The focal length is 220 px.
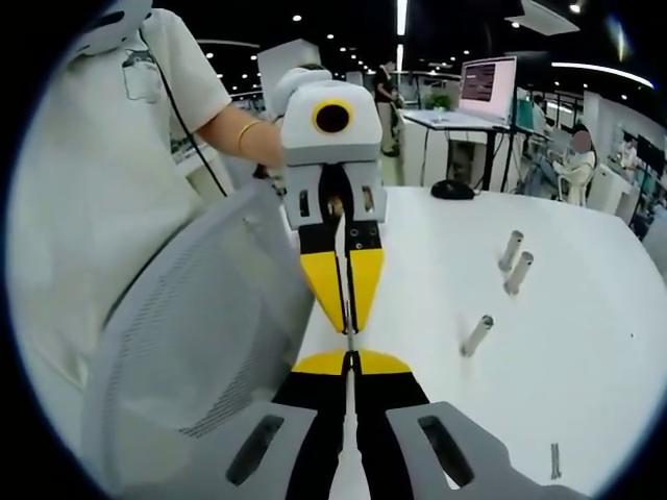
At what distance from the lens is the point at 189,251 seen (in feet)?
0.610

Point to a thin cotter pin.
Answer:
(350, 335)

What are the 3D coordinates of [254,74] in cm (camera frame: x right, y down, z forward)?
(-205.3, -410.8, 349.6)

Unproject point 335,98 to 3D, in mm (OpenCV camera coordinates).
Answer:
(-6, -100, 116)

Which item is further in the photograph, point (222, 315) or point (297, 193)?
point (222, 315)

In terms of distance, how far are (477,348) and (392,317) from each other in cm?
11.2

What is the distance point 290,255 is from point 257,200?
90 millimetres

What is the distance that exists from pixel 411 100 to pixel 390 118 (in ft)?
3.728

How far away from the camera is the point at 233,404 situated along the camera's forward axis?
183mm

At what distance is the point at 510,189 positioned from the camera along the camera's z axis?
5.536 ft

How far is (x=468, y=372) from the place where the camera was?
7.19 inches

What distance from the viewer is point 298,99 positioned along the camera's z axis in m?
0.120

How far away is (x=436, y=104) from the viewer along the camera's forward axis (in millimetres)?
2475

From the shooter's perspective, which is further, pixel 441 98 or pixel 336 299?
pixel 441 98

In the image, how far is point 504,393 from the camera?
15.1 centimetres

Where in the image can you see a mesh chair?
[199,324]

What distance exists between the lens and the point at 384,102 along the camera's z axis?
291.6cm

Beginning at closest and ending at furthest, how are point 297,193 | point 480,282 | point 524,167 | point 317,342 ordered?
point 297,193, point 317,342, point 480,282, point 524,167

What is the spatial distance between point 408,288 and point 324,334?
0.125 metres
